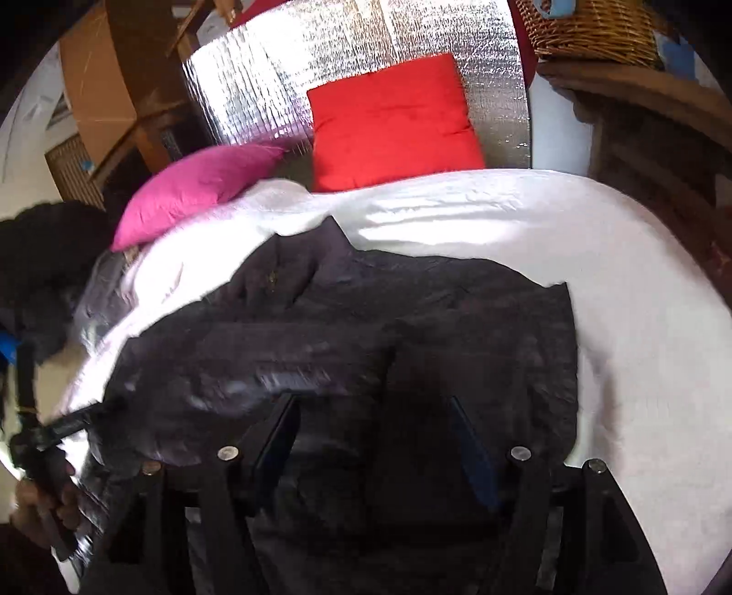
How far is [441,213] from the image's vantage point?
0.34 meters

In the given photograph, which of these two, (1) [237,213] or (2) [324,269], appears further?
(1) [237,213]

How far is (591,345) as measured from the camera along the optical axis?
169 mm

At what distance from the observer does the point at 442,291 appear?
0.21 metres

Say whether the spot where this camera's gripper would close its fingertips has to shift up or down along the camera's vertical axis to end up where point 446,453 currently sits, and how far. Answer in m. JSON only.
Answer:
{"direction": "down", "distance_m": 0.027}

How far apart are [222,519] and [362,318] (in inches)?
7.32

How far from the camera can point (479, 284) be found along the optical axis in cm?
20.4

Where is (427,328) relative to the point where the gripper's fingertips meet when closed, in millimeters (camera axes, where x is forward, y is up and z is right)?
(46, 32, 34)

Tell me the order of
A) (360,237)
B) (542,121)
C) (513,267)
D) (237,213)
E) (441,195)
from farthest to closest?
(542,121) > (237,213) > (441,195) > (360,237) > (513,267)

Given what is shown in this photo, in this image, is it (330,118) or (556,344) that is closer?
(556,344)

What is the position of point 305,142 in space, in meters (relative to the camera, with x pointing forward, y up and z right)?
(0.737, 0.564, -0.208)

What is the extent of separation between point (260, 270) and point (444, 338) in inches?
10.32

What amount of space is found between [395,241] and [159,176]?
1.964 ft

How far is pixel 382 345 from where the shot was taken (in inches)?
6.47

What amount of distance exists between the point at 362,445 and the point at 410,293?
0.437 feet

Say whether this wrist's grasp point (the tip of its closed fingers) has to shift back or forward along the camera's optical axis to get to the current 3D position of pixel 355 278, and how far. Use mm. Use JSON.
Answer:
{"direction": "forward", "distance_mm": 135}

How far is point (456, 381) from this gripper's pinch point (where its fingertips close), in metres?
0.05

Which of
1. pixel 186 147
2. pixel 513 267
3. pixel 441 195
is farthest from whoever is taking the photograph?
pixel 186 147

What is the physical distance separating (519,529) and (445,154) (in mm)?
634

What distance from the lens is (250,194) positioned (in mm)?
498

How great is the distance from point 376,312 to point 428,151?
18.87 inches

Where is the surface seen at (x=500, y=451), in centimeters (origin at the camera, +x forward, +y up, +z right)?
(7.5, -4.1, 4.0)

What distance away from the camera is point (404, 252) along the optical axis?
0.957 ft

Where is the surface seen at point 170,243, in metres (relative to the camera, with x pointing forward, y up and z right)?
(0.476, 0.170, -0.435)

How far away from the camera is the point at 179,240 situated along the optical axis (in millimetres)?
470

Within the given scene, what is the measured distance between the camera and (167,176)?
44.0 cm

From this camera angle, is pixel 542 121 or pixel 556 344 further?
pixel 542 121
